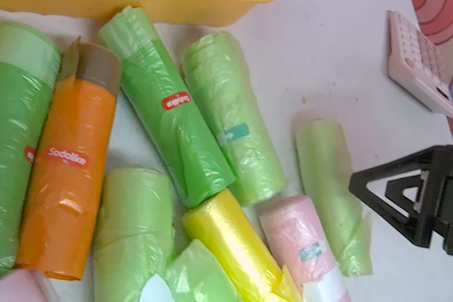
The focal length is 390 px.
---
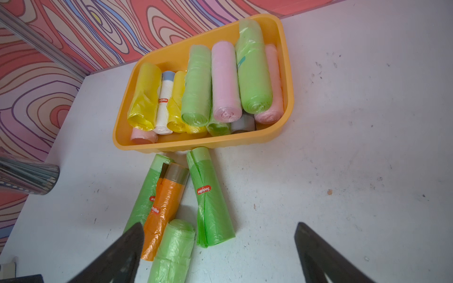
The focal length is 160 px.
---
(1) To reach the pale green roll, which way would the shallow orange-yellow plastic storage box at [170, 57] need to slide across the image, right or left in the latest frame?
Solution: Right.
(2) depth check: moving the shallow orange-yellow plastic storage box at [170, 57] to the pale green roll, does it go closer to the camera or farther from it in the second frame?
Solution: Closer.
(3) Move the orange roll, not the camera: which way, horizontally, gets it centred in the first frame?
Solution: Right.
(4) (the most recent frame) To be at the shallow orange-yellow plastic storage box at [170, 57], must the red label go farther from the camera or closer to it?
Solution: Farther.
